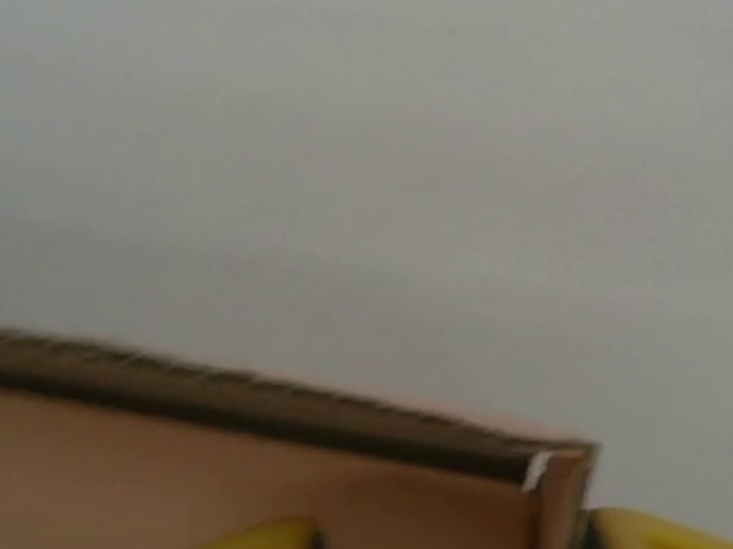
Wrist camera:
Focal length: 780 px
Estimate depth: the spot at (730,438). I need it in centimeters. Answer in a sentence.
The scene depth at the spot at (730,438) is 20.8 centimeters.

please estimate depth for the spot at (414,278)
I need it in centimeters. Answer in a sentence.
In this image, the depth of the spot at (414,278) is roughly 24.5 centimeters.

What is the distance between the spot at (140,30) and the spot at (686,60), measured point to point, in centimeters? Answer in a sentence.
A string stretched from the spot at (140,30) to the spot at (686,60) would measure 21.3 centimeters.

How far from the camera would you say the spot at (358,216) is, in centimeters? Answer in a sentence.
The spot at (358,216) appears at a camera distance of 26.0 centimeters.

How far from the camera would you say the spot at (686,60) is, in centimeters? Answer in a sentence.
The depth of the spot at (686,60) is 28.4 centimeters.

